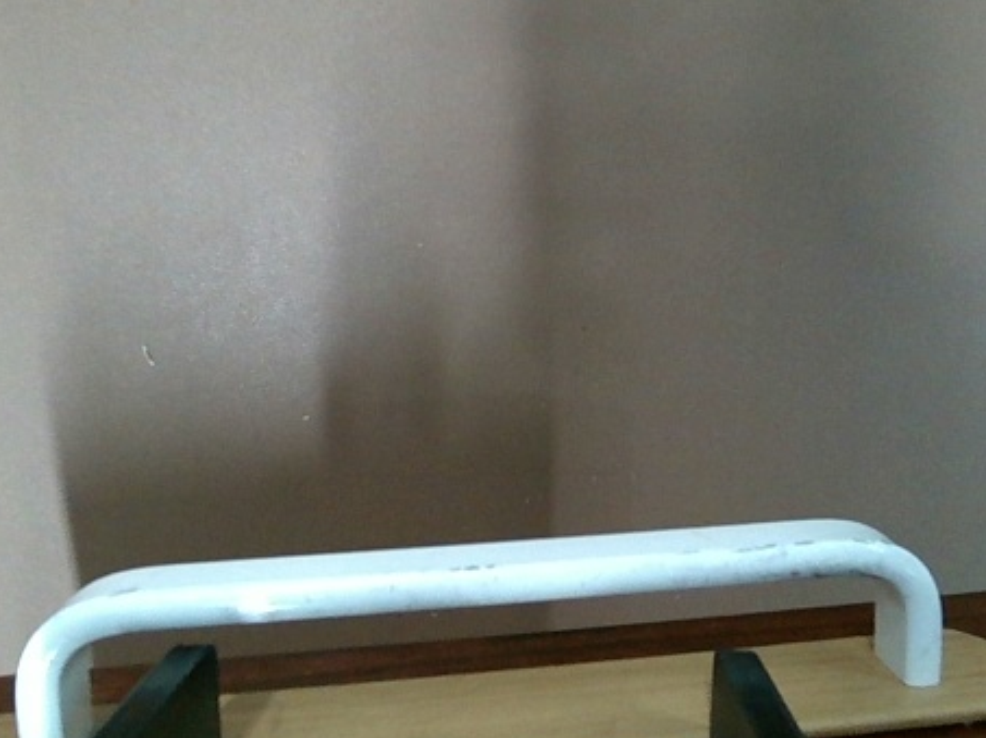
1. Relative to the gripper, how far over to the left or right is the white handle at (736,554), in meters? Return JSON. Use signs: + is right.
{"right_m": 0.053}
